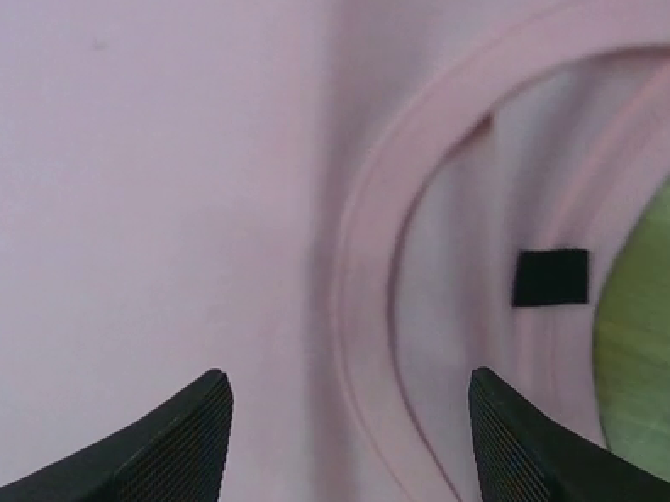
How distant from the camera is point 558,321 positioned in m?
0.192

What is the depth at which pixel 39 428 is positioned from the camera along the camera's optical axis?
0.878 ft

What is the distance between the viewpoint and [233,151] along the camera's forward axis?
223mm

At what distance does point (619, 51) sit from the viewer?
179 mm

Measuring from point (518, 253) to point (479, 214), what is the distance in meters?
0.016

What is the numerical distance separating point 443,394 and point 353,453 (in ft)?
0.126

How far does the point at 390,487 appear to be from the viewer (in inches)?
8.53

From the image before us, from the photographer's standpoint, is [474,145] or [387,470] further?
[387,470]

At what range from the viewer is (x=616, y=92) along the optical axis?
0.180 m

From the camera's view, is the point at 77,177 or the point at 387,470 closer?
the point at 387,470

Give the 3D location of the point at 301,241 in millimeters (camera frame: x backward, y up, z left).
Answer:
(-218, 3, 11)

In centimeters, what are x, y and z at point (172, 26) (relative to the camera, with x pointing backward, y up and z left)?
(-22.5, 7.2, 5.2)

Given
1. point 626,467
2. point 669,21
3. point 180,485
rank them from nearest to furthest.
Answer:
1. point 626,467
2. point 180,485
3. point 669,21

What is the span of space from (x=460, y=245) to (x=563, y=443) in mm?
108

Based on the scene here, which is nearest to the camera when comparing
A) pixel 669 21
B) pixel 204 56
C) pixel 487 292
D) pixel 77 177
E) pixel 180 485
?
pixel 180 485

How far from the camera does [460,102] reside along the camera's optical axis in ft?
0.639

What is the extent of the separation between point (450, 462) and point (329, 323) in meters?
0.059

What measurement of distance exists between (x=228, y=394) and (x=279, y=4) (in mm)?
123

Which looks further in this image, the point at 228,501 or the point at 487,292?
the point at 228,501

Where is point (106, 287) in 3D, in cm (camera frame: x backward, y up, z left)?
(-24.8, -1.4, 8.3)

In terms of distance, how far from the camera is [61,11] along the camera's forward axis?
24.0 cm

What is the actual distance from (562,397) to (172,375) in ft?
0.443

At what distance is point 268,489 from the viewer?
0.233 meters
